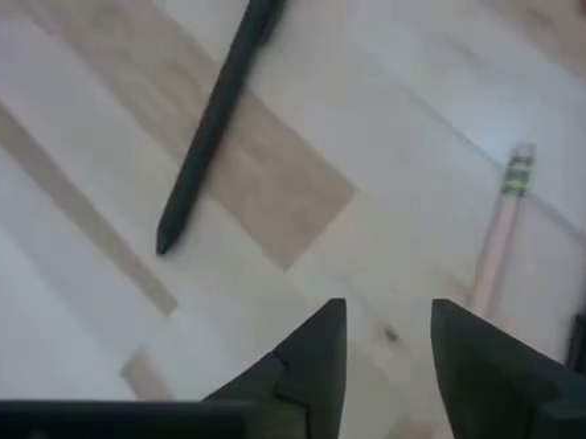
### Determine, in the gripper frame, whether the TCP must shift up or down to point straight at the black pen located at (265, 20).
up

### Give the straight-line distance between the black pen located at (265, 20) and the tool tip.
5.7 inches

